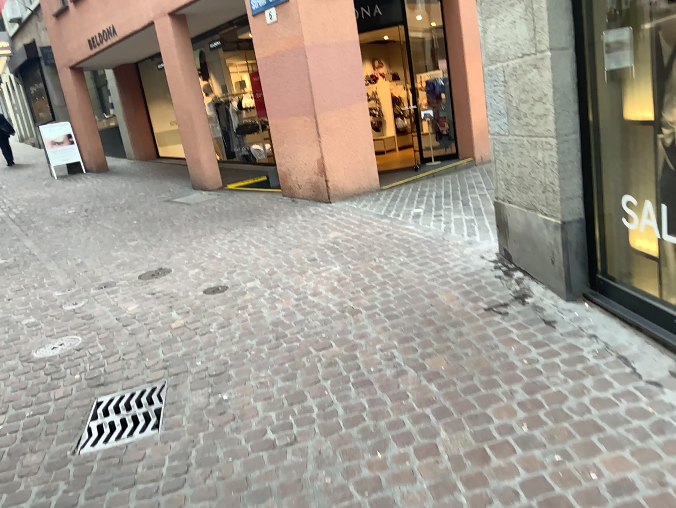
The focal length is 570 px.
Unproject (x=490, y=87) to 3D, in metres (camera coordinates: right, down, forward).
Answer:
(0.99, -1.07, 3.72)

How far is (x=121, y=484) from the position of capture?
7.49ft

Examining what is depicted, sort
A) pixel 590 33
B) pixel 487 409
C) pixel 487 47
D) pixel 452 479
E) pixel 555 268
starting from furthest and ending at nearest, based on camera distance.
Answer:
pixel 487 47
pixel 555 268
pixel 590 33
pixel 487 409
pixel 452 479

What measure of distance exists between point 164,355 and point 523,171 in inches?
95.5

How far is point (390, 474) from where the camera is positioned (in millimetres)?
2100

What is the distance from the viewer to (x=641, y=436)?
2.07 meters

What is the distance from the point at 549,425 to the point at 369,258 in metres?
2.48

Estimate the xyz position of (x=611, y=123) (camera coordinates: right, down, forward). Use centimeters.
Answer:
(135, -65, 284)

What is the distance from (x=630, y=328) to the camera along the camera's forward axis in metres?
2.81

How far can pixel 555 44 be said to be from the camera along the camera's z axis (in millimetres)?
2910

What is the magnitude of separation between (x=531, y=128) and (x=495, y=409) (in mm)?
1690

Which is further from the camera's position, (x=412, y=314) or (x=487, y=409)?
(x=412, y=314)

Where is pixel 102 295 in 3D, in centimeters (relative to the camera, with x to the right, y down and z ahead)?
(-193, 34, 467)

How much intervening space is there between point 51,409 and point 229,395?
0.97 meters

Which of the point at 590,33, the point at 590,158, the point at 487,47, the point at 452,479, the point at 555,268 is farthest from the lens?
the point at 487,47

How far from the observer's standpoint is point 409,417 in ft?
7.93

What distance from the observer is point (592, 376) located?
2.49 metres

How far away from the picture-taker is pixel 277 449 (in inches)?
92.5

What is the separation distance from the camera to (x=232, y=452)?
2.38 meters

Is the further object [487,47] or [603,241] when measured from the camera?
[487,47]

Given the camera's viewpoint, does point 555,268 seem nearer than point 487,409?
No

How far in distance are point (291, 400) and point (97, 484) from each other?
34.8 inches

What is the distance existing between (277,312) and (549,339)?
5.66 feet
